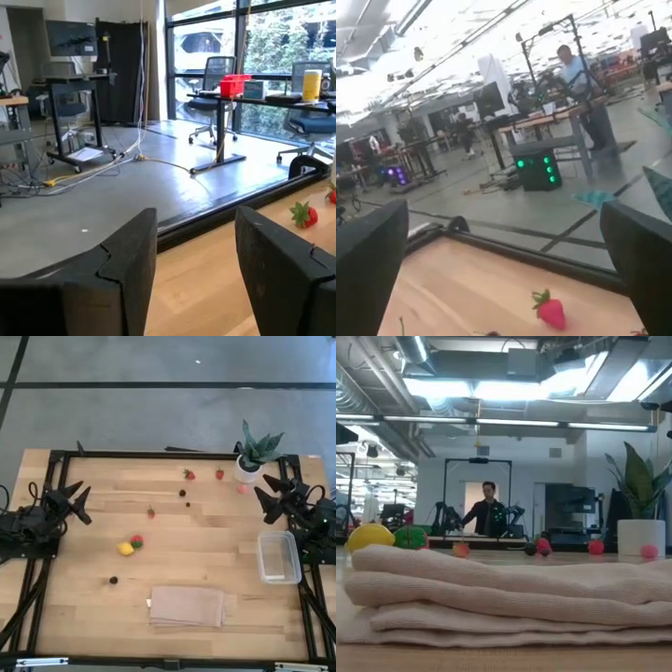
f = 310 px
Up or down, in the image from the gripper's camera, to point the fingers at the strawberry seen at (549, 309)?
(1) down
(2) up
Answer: (1) down
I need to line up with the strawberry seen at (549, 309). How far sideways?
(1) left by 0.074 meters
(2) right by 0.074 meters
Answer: (2) right by 0.074 meters
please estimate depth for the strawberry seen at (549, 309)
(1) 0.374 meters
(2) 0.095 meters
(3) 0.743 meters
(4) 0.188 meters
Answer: (1) 0.374 meters
